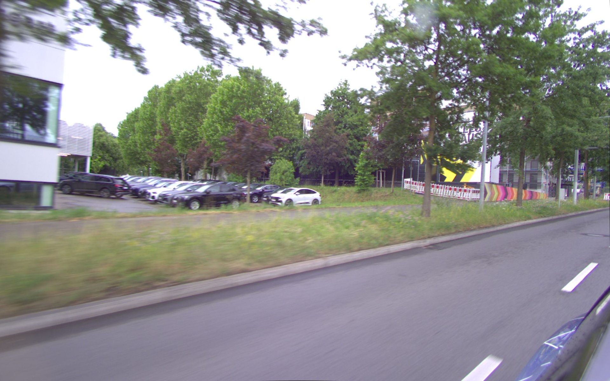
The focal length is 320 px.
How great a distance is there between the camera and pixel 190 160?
30.2 m

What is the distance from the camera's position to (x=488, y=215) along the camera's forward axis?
42.4 feet

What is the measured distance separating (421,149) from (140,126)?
6394 cm

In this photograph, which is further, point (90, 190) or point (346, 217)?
point (90, 190)

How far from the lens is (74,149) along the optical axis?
48386mm

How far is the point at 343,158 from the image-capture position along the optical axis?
2965 centimetres

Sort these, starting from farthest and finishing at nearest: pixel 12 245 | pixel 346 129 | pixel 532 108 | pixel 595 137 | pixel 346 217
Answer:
1. pixel 346 129
2. pixel 532 108
3. pixel 595 137
4. pixel 346 217
5. pixel 12 245

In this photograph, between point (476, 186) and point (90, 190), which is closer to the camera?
point (90, 190)

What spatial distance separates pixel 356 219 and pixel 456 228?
135 inches

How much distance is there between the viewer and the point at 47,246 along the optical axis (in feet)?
15.6

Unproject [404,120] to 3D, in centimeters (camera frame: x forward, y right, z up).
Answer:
(1490, 492, 304)

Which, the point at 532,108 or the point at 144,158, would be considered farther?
the point at 144,158

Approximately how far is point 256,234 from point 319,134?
957 inches

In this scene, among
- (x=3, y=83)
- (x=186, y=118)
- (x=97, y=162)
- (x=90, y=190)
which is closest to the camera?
(x=3, y=83)

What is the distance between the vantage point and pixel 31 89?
4.65 meters

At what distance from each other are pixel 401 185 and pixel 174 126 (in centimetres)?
3635

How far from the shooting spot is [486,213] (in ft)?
43.9

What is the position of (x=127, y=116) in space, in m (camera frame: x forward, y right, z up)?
(70.96, -39.05, 15.38)

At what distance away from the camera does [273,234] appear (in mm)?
7441

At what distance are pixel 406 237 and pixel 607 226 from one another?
11.2 meters

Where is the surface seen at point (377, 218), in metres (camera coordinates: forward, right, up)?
(9.98, 2.42, -0.96)

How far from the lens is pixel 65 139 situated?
156 feet

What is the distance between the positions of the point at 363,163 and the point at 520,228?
15.3 meters
